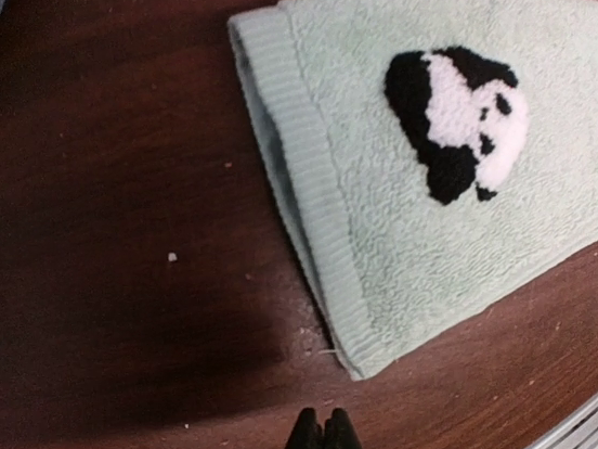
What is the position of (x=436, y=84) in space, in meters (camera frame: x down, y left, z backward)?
(-0.048, -0.046, -0.112)

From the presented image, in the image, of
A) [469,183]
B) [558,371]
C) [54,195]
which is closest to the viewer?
[54,195]

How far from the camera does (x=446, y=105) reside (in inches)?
4.48

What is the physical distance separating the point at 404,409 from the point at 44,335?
0.451ft

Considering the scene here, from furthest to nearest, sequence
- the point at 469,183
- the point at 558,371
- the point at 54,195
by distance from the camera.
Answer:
the point at 558,371, the point at 469,183, the point at 54,195

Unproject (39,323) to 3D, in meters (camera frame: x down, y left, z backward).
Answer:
(0.031, 0.084, -0.095)

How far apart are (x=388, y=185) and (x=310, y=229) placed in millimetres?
29

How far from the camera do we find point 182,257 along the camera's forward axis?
0.343 feet

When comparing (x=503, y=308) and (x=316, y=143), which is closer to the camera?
(x=316, y=143)

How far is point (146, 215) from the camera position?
0.330 feet

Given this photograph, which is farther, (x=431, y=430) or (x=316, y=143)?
(x=431, y=430)

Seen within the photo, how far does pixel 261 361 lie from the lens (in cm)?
11.4

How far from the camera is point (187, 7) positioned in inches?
3.75

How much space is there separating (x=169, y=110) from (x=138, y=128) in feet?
0.035

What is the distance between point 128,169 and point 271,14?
0.062 meters

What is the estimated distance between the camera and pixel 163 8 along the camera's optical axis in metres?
0.093

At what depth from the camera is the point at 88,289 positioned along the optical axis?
98mm

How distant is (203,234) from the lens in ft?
0.345

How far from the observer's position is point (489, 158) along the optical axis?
121 mm

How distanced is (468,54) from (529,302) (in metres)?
0.113

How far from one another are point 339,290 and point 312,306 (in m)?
0.011

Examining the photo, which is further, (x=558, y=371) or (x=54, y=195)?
(x=558, y=371)

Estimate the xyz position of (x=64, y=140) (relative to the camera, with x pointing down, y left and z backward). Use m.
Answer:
(-0.025, 0.070, -0.091)
